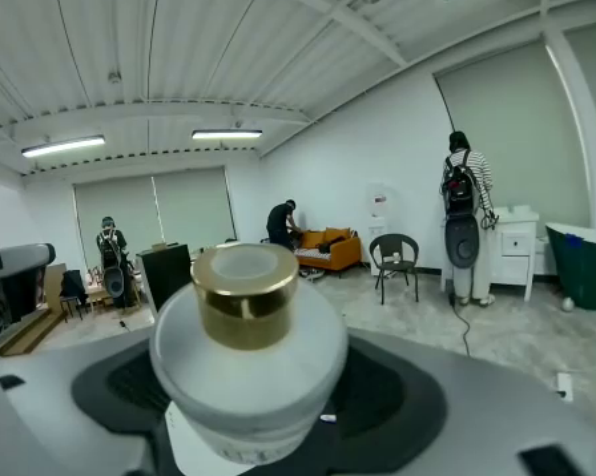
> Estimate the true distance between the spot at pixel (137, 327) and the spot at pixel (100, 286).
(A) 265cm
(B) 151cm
B
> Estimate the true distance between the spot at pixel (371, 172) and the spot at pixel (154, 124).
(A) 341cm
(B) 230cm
A
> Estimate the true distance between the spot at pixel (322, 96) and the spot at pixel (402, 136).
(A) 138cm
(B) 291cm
A
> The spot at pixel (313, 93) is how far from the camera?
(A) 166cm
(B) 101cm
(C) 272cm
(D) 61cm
C
